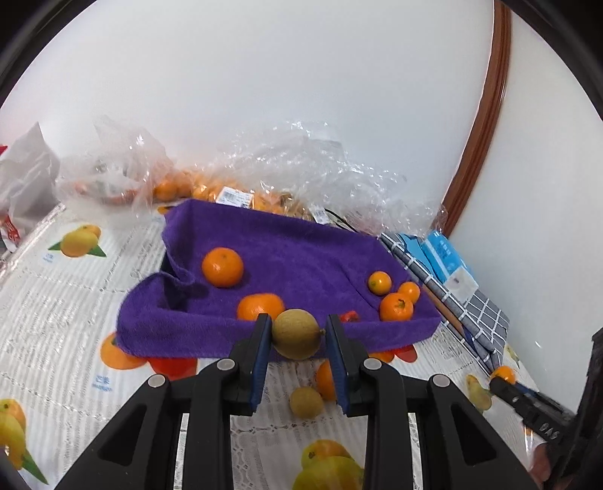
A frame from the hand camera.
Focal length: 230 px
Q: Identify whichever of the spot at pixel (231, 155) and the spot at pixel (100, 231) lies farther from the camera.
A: The spot at pixel (231, 155)
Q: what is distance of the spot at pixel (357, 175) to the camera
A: 45.7 centimetres
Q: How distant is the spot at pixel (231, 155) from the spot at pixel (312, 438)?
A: 44.8 centimetres
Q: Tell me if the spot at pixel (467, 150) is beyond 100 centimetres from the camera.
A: No
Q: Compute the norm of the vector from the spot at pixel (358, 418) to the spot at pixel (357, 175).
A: 44.1 centimetres
